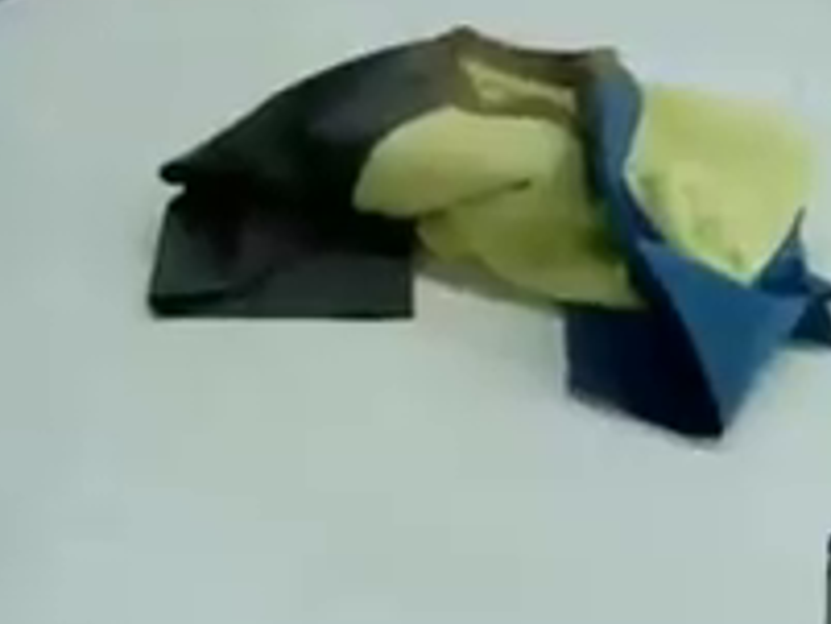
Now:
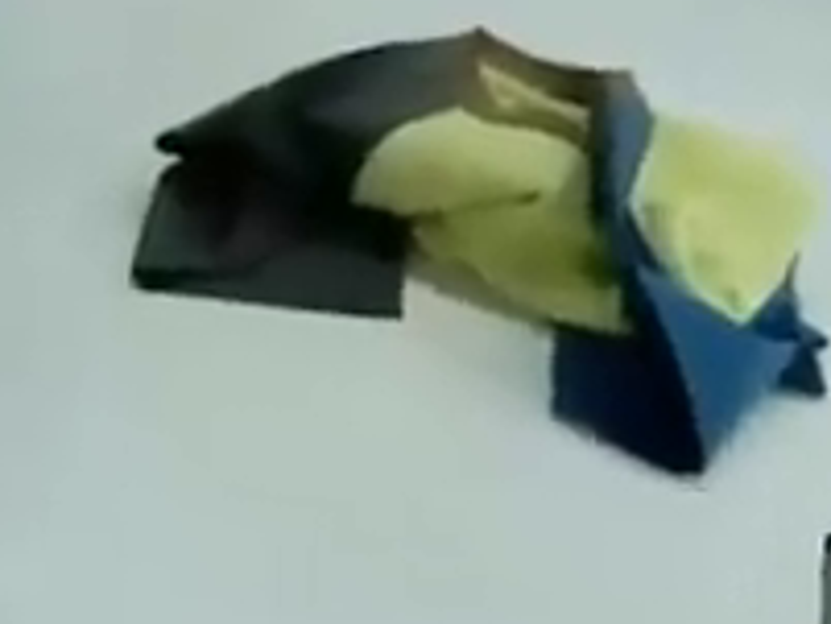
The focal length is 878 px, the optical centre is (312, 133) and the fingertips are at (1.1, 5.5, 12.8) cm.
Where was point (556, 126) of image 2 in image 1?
[543, 111]
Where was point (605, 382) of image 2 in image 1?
[618, 355]
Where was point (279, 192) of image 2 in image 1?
[282, 208]
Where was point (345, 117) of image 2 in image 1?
[340, 128]
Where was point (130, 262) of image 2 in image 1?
[145, 292]
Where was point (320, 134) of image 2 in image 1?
[318, 147]
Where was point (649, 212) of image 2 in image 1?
[645, 184]
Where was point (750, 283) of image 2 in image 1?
[753, 242]
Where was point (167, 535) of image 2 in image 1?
[194, 545]
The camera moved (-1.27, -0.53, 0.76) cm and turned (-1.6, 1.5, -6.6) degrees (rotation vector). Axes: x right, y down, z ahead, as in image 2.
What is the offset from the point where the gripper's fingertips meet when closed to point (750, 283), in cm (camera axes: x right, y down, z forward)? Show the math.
Same point in image 1: (753, 242)
Lens distortion: too large to triangulate
Depth: about 30.2 cm
Right of the camera: about 16.7 cm
Down from the camera: about 5.7 cm
Offset = (right, down, depth) - fingertips = (16.7, 5.7, 30.2) - (1.1, 5.5, 12.8) = (15.6, 0.2, 17.4) cm
If I closed now, would that point be between the fingertips? no
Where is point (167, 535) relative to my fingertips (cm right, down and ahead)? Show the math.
Same point in image 1: (194, 545)
Lens distortion: too large to triangulate
Depth: about 23.7 cm
Right of the camera: about -4.3 cm
Down from the camera: about 11.8 cm
Offset = (right, down, depth) - fingertips = (-4.3, 11.8, 23.7) - (1.1, 5.5, 12.8) = (-5.4, 6.3, 10.9) cm
If I closed now, would that point be between the fingertips? no
